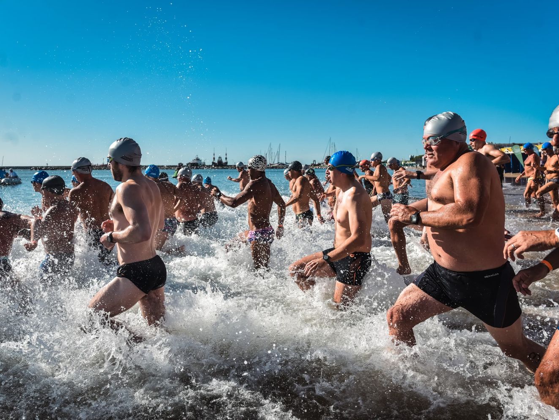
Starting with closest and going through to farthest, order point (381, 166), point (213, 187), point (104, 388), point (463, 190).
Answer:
point (463, 190), point (104, 388), point (213, 187), point (381, 166)

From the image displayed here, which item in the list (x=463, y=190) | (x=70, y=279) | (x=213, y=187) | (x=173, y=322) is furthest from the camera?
(x=213, y=187)

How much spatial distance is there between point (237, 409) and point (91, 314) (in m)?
1.44

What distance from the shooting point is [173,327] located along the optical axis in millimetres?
3999

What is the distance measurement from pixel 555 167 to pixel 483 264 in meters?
10.1

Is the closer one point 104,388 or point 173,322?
point 104,388

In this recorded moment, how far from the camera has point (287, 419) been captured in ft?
9.17

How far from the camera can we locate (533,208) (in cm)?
1453

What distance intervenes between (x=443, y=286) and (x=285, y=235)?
721 cm

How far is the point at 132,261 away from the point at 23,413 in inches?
51.8

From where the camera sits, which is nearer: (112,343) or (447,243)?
(447,243)

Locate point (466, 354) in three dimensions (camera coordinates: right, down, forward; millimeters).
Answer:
(1753, 1350, 3681)

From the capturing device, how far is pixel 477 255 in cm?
269

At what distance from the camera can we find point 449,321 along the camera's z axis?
465 centimetres

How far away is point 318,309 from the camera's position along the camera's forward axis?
4906mm

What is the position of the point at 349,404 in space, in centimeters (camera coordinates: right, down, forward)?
(53, 146, 296)

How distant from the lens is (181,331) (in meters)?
4.15

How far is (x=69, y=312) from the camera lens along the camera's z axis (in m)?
4.24

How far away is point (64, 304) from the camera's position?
459 cm

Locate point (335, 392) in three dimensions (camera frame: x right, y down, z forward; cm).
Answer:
(44, 145, 311)

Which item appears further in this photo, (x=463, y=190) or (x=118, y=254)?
(x=118, y=254)

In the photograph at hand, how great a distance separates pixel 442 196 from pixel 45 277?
16.9 ft

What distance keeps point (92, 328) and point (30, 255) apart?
6450 millimetres
